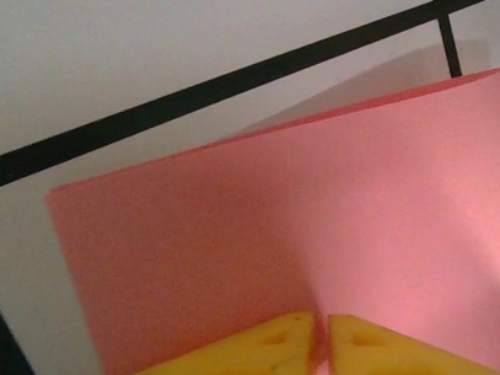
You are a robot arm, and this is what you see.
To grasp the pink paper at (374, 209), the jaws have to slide right.
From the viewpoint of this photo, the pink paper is 3.7 inches away.
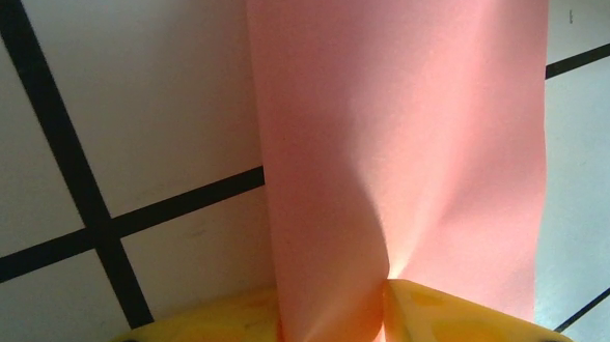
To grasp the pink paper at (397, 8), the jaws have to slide right.
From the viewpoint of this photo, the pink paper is 3.3 inches away.
